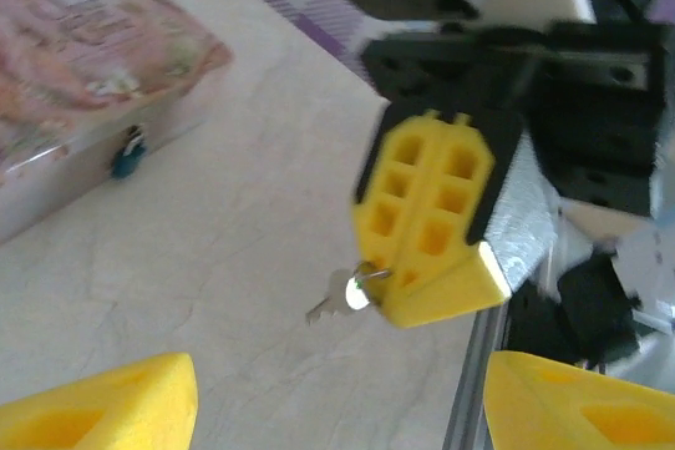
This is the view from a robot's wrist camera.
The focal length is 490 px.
Answer true or false: in the wrist camera view, the gripper is to the right of the tiny bluish padlock seen at 126,161. true
Which half, bottom or top, does the pink picture-printed rectangular tin seen at 67,54 occupy after the frame is given a three-quarter turn anticlockwise? top
